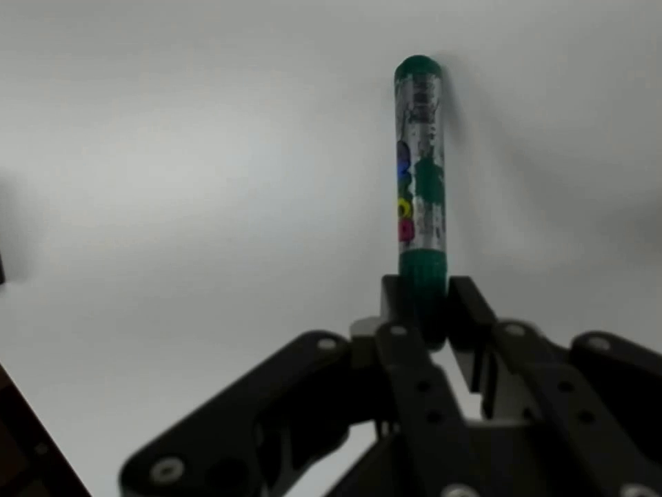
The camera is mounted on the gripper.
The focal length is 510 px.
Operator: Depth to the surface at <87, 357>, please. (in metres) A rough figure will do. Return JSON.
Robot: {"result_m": 0.38}
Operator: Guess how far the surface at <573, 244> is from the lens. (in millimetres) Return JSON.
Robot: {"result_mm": 215}
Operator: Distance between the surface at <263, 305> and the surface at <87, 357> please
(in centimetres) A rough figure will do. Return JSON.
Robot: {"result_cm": 17}
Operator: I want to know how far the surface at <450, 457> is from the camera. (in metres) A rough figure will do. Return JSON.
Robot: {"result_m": 0.08}
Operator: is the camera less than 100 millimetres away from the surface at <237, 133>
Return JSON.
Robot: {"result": false}
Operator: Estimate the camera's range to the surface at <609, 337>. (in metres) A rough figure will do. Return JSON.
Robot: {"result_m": 0.12}
